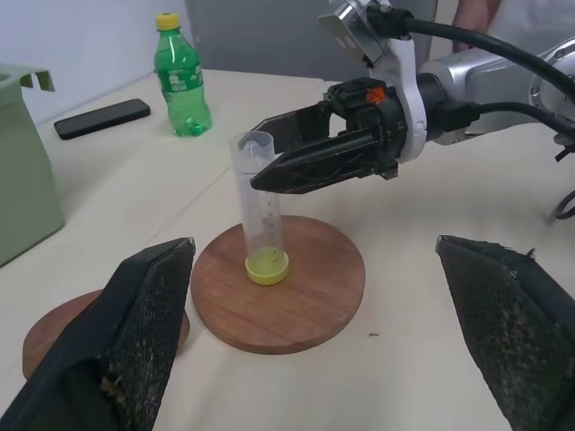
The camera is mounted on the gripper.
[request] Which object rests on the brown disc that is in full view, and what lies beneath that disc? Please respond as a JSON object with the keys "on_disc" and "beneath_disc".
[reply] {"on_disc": "clear tube with a yellowish base", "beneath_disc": "pale tabletop"}
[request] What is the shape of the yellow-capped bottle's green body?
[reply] Roughly cylindrical, narrowing towards the top
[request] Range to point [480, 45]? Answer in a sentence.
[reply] The distance between the camera and point [480, 45] comes out to 0.183 meters.
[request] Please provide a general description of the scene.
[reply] A robot arm with a black gripper reaches over a pale tabletop towards a clear tube, which stands on a brown wooden disc. A green bottle, a dark flat object and part of a green container are further back or to the left. Two dark gripper fingers frame the lower part of the view.
